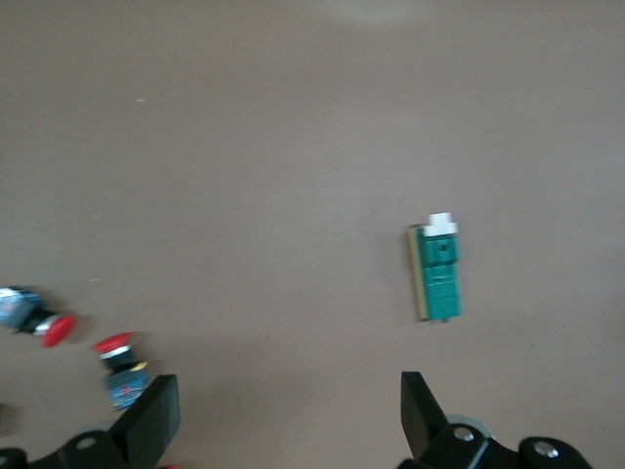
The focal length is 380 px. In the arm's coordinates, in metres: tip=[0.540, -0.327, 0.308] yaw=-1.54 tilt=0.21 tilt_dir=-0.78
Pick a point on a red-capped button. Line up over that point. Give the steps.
Red-capped button: at (118, 341)
Going straight down, the gripper lands at: (269, 303)
Error right in the picture: about -0.168 m
Error up in the picture: about -0.034 m
Picture right, in the arm's axes = (cos(yaw), sin(yaw)) = (cos(-1.54), sin(-1.54)) = (0.031, -1.000)
Picture up, in the arm's axes = (-sin(yaw), cos(yaw)) = (1.000, 0.031)
Move = error right * picture right + error up * picture up = -0.168 * (0.031, -1.000) + (-0.034) * (1.000, 0.031) = (-0.039, 0.167) m
Goal = tip + move = (0.540, -0.327) + (-0.039, 0.167) = (0.501, -0.160) m
Distance to move = sqrt((-0.039)^2 + 0.167^2) = 0.171 m
Lined up before the move (within 0.02 m)? 0.171 >= 0.02, so no
